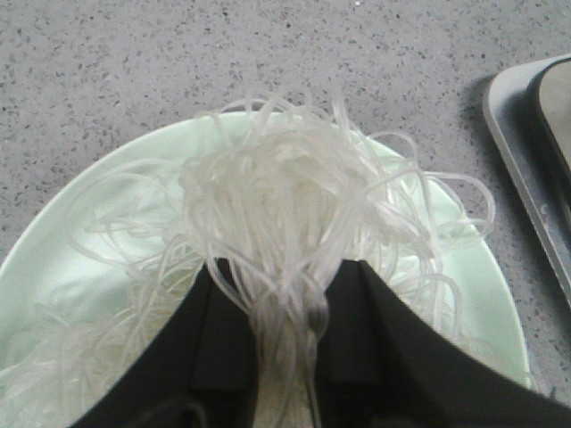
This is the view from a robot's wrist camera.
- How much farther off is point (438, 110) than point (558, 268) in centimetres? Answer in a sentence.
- The depth of point (438, 110) exceeds that of point (558, 268) by 3.6 cm.
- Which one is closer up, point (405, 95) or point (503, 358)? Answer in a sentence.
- Comparing point (405, 95) with point (503, 358), the nearer to the camera is point (503, 358).
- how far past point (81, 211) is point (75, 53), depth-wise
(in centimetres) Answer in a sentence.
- The additional distance from the camera to point (75, 53), beyond point (81, 211), is 2.8 cm.
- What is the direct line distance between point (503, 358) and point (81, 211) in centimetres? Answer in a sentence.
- The 3D distance between point (503, 358) and point (81, 211) comes to 16.3 cm.
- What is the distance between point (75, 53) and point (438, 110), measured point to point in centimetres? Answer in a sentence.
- Point (438, 110) lies at a distance from point (75, 53) of about 16.0 cm.
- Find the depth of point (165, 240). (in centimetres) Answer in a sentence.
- The estimated depth of point (165, 240) from the camera is 15.9 cm.
